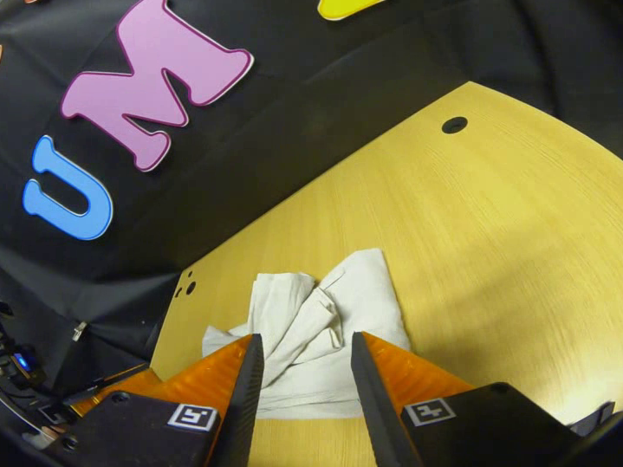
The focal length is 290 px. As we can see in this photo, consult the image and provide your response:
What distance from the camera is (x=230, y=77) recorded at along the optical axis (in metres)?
0.415

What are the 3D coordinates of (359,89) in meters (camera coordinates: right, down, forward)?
(0.099, -0.326, 0.484)

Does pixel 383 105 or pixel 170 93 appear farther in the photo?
pixel 383 105

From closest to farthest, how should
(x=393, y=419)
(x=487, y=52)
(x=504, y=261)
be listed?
1. (x=393, y=419)
2. (x=504, y=261)
3. (x=487, y=52)

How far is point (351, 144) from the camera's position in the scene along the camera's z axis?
591mm

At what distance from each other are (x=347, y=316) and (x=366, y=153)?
1.370ft

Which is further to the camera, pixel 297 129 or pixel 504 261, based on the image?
pixel 297 129

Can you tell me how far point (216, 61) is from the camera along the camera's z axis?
0.384 metres

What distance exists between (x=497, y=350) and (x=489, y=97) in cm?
50.7

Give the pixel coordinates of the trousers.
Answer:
(316, 325)

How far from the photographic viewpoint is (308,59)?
16.40 inches

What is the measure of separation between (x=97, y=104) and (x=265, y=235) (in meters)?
0.519

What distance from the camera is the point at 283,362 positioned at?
321mm

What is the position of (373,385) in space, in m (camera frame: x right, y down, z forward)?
(0.025, 0.070, 0.095)

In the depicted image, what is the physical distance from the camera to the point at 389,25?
37.2 centimetres

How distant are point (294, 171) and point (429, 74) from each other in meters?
0.403

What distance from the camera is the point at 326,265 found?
0.445 m

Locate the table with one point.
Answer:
(524, 247)

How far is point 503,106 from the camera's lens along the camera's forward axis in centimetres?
36.3
